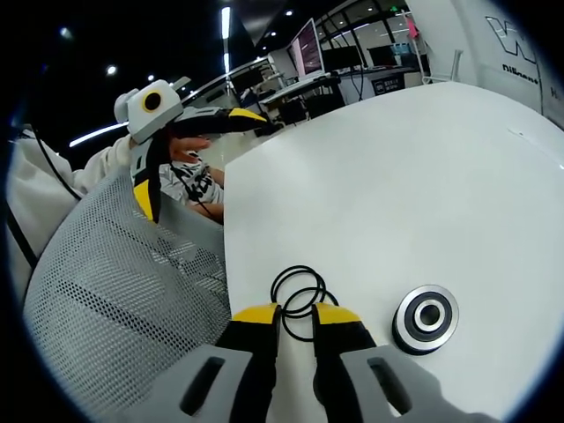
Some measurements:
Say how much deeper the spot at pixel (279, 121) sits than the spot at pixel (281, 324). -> 341.6 cm
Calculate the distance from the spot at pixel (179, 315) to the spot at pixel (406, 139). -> 37.9 cm
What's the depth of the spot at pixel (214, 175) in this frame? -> 79.1 cm
